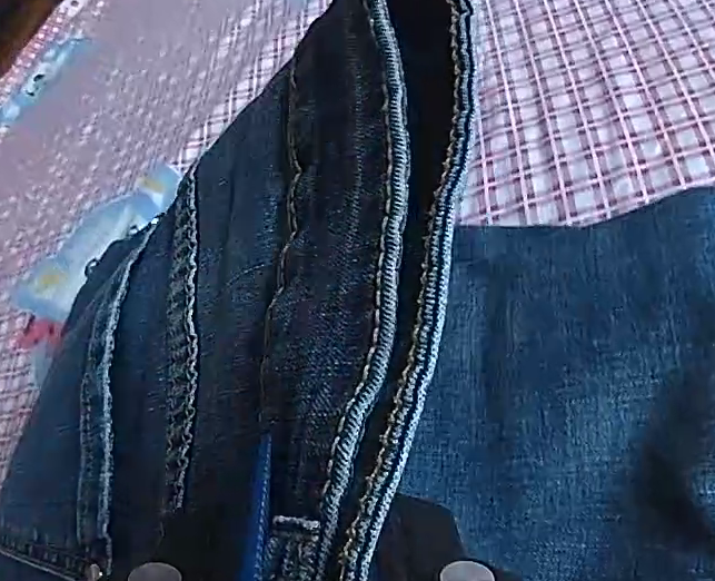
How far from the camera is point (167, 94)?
493 mm

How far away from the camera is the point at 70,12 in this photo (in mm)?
793

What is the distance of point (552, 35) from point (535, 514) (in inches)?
9.72

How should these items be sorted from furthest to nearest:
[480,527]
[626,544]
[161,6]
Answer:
1. [161,6]
2. [480,527]
3. [626,544]

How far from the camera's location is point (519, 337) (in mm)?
213

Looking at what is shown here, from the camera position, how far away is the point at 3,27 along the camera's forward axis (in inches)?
45.23

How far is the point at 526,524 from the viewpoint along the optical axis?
0.172 m

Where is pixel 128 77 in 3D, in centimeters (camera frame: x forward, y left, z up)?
(55.2, 19.7, 18.5)

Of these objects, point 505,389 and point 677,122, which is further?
point 677,122

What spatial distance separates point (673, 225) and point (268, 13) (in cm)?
37.5

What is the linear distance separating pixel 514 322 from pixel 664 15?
0.192 metres

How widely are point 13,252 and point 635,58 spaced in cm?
44.0

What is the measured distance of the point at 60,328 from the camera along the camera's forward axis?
38.2 cm

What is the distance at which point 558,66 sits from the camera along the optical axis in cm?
30.9

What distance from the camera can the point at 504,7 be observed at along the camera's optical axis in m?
0.353

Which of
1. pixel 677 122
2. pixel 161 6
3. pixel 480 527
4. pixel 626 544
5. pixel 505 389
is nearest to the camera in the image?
pixel 626 544

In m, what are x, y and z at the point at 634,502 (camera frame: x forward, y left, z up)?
(0.160, -0.071, -0.054)

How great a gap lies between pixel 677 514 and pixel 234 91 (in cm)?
37.2

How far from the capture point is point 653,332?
0.185 m

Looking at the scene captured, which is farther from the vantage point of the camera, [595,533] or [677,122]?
[677,122]

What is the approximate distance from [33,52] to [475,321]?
76.0 centimetres

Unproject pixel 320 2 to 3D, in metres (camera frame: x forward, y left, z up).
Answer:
(0.450, 0.024, 0.201)
